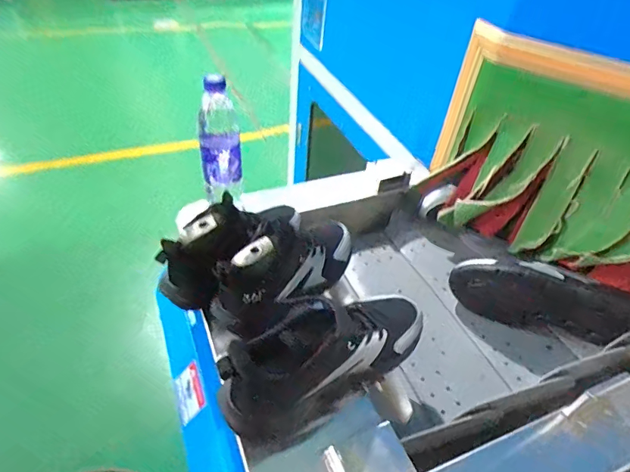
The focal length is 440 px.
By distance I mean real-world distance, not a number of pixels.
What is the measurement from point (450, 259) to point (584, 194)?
244 mm

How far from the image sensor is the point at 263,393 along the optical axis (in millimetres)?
476

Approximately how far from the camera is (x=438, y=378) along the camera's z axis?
2.124 ft

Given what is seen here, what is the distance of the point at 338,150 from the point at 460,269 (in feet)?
3.136

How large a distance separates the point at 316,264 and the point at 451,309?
0.255m

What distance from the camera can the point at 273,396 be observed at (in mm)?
480

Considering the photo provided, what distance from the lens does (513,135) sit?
73.7cm

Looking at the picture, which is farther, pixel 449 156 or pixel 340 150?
pixel 340 150

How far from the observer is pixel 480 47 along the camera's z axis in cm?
70.2

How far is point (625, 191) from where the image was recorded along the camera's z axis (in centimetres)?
67.1

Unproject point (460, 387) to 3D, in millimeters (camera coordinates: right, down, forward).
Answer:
(212, 222, 635)

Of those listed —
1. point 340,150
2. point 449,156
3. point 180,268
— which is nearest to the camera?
point 180,268

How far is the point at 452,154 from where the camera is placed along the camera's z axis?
2.750ft

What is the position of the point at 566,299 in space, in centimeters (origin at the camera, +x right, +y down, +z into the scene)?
(37.8, 9.5, 65.3)

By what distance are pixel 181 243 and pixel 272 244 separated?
0.122 meters

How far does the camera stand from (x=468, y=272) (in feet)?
2.270

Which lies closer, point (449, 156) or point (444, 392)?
point (444, 392)

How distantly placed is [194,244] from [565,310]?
0.560 metres

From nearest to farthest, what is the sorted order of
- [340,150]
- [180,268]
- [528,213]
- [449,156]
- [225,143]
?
1. [180,268]
2. [225,143]
3. [528,213]
4. [449,156]
5. [340,150]

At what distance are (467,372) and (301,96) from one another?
1.122 meters

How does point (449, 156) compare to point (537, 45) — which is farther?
point (449, 156)

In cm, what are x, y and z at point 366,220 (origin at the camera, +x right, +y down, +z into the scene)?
(10.6, -3.2, 88.6)

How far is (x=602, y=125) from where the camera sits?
665 millimetres
